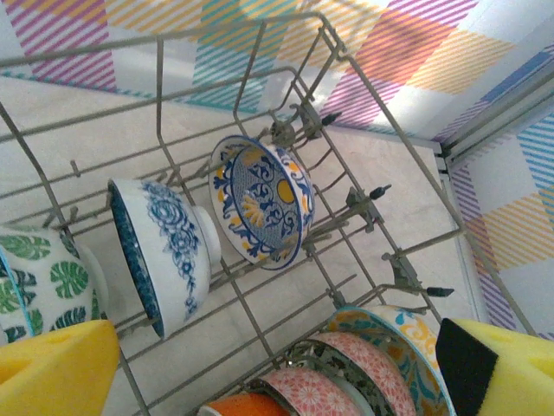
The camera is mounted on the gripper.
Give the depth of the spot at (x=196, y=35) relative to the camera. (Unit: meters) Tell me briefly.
The camera is 0.338 metres from the spot at (x=196, y=35).
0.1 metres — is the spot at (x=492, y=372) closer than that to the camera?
yes
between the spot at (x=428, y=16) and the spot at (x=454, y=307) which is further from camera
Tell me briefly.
The spot at (x=454, y=307) is farther.
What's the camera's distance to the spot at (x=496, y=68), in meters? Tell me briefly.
Maybe 0.418 metres.
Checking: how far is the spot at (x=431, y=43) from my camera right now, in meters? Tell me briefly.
Close to 0.378 metres.
